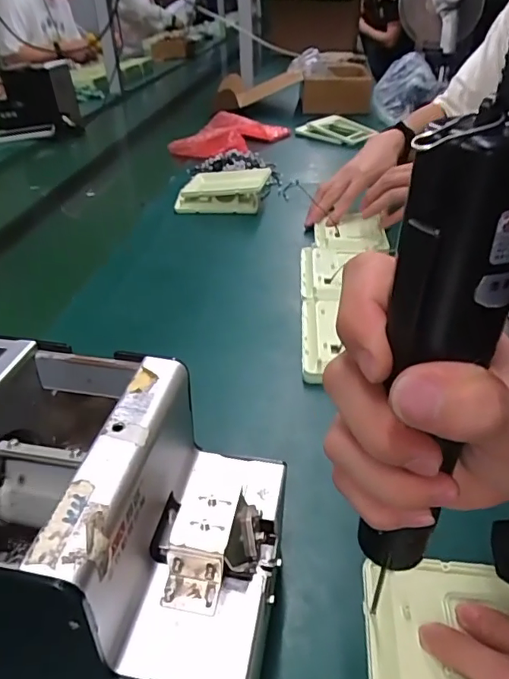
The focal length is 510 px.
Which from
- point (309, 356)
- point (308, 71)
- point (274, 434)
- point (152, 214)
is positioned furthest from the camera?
point (308, 71)

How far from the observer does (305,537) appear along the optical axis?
0.346m

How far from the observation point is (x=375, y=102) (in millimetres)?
1354

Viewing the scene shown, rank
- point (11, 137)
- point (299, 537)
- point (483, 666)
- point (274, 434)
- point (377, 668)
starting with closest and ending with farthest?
point (483, 666)
point (377, 668)
point (299, 537)
point (274, 434)
point (11, 137)

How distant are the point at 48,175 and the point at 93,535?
3.995ft

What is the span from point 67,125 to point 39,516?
4.122 feet

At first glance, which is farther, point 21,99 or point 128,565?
point 21,99

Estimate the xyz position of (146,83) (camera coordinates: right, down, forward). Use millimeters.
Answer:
(-400, -948, 1896)

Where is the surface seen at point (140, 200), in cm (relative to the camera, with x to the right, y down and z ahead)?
(-19.8, -24.2, 89.3)

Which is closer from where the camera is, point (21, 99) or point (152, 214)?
point (152, 214)

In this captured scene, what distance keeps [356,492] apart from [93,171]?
0.945m

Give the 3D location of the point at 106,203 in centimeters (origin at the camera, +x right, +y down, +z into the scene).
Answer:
(-25.5, -23.5, 88.4)

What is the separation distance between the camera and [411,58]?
4.322ft

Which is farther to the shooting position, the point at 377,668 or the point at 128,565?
the point at 377,668

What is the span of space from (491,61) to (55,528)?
3.247 feet

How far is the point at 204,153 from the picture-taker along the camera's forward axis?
1.072m

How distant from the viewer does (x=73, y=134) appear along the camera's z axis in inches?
50.38

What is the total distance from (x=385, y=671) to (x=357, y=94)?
4.493ft

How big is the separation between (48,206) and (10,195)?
0.182 m

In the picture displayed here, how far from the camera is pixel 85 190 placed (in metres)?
0.931

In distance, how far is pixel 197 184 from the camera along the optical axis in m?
0.850

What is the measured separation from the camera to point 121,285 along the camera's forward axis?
0.630 meters

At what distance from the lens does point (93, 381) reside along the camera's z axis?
0.912 feet
